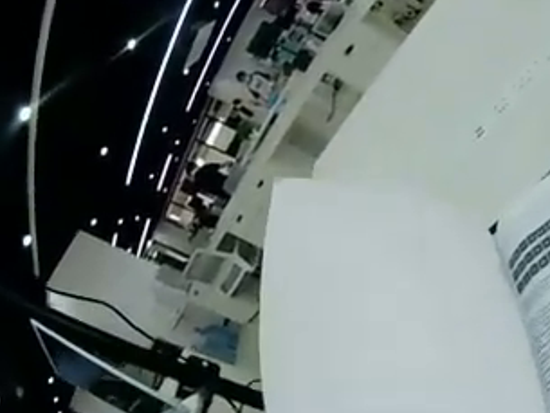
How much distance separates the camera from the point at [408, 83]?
~682 millimetres
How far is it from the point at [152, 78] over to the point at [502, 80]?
~5093 millimetres
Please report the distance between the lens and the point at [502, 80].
~382 millimetres
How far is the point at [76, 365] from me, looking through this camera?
~472 millimetres
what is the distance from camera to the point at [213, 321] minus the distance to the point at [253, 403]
~3338 millimetres
